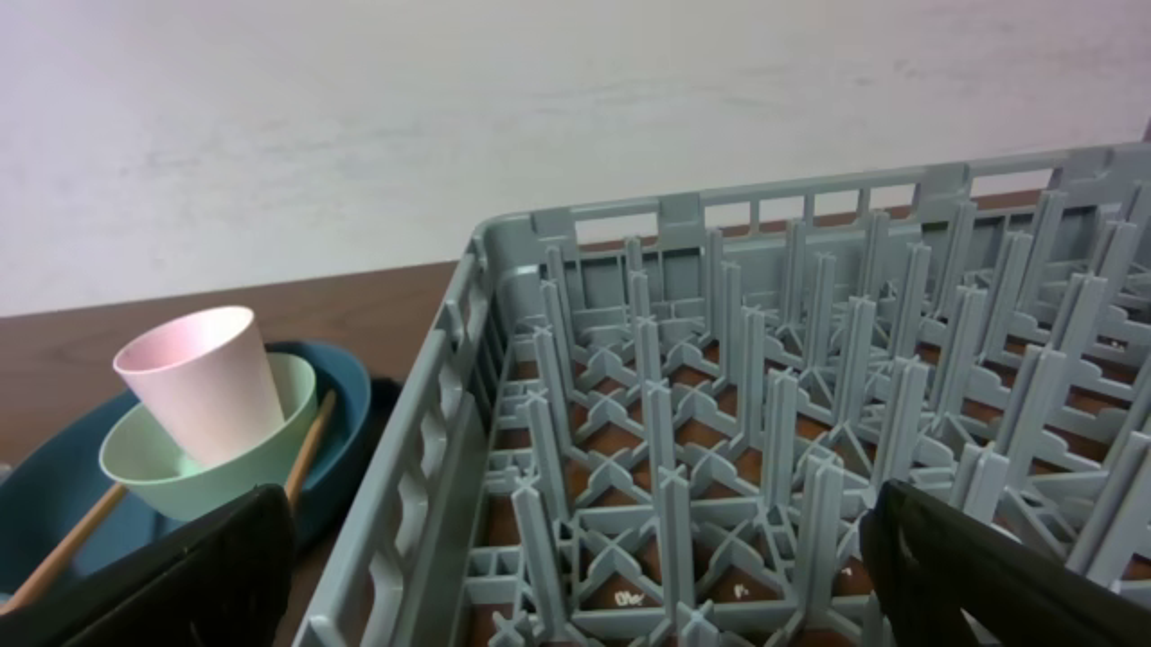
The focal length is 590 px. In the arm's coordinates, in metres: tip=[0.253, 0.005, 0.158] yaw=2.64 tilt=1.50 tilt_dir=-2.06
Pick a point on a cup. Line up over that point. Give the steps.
Cup: pixel (193, 369)
Where the gripper would land: below the picture
Error right in the picture ≈ -0.218 m
Error up in the picture ≈ 0.193 m
Picture right, in the arm's axes = (cos(yaw), sin(yaw)) = (cos(2.64), sin(2.64)) = (-0.877, 0.481)
Picture up, in the arm's axes = (-sin(yaw), cos(yaw)) = (-0.481, -0.877)
Move = error right × picture right + error up × picture up = -0.218 × (-0.877, 0.481) + 0.193 × (-0.481, -0.877) = (0.098, -0.274) m
Target = tip + move = (0.253, 0.005) + (0.098, -0.274) = (0.351, -0.269) m
Length of the move = √(0.098² + (-0.274)²) = 0.291 m
Lined up before the move (within 0.02 m)? 0.291 ≥ 0.02, so no
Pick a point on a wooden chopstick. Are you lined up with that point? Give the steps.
Wooden chopstick: pixel (49, 568)
Where the gripper would land: below the picture
Error right in the picture ≈ -0.252 m
Error up in the picture ≈ 0.104 m
Picture right, in the arm's axes = (cos(yaw), sin(yaw)) = (cos(2.64), sin(2.64)) = (-0.877, 0.481)
Picture up, in the arm's axes = (-sin(yaw), cos(yaw)) = (-0.481, -0.877)
Move = error right × picture right + error up × picture up = -0.252 × (-0.877, 0.481) + 0.104 × (-0.481, -0.877) = (0.171, -0.212) m
Target = tip + move = (0.253, 0.005) + (0.171, -0.212) = (0.424, -0.207) m
Length of the move = √(0.171² + (-0.212)²) = 0.272 m
Lined up (within 0.02 m)? 0.272 ≥ 0.02, so no
